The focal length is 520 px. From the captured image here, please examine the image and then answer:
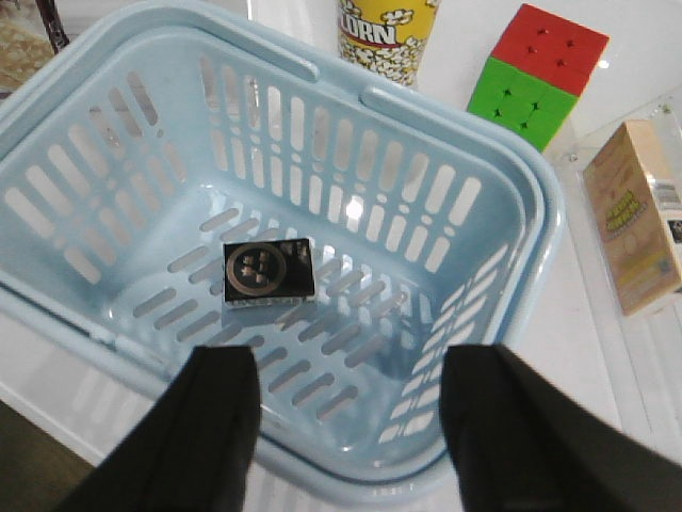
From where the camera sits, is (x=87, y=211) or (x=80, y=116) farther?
(x=87, y=211)

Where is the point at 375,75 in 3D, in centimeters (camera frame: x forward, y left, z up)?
(33.0, -2.4, 10.6)

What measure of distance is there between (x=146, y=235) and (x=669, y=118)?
18.45 inches

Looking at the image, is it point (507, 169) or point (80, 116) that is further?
point (80, 116)

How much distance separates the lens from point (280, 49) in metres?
0.34

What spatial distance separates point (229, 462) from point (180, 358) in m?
0.36

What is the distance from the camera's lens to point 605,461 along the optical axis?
0.07 metres

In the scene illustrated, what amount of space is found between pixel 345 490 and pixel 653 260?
0.33 meters

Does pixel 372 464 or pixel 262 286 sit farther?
pixel 262 286

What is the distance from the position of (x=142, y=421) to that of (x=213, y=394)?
0.042 feet

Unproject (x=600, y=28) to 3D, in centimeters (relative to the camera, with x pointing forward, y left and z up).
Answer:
(64.0, -31.8, 26.0)

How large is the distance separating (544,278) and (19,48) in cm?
48.9

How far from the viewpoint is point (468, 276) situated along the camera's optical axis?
0.38 meters

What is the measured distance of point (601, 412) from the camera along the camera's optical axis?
430mm

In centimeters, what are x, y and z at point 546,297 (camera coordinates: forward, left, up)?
(47.5, -18.8, -4.8)

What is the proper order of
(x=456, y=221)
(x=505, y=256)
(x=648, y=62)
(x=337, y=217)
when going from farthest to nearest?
(x=648, y=62) > (x=337, y=217) > (x=456, y=221) > (x=505, y=256)

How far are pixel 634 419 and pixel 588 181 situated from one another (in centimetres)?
22.1

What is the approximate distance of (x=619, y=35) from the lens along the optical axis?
0.64m

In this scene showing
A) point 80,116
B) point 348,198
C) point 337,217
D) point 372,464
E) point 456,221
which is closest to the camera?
point 372,464

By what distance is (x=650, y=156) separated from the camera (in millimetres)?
443

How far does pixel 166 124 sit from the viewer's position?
1.363ft

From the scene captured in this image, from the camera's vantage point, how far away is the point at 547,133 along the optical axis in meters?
0.51

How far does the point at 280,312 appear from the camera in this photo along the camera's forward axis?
1.460 feet
